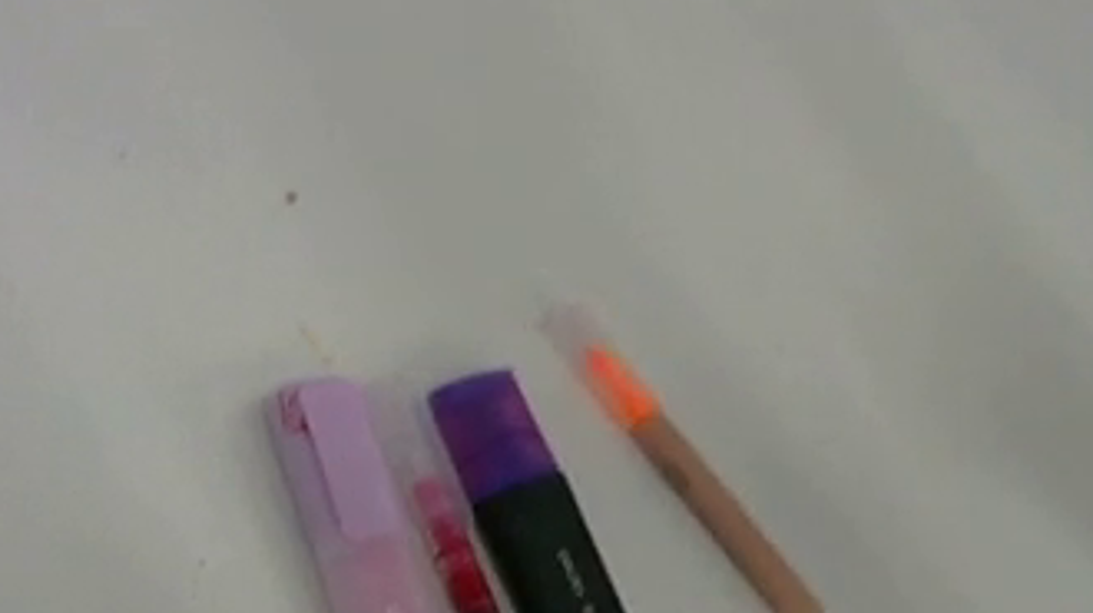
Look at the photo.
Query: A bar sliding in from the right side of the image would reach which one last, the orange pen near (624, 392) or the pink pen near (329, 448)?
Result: The pink pen
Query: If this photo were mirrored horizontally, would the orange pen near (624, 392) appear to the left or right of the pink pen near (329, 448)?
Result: Left
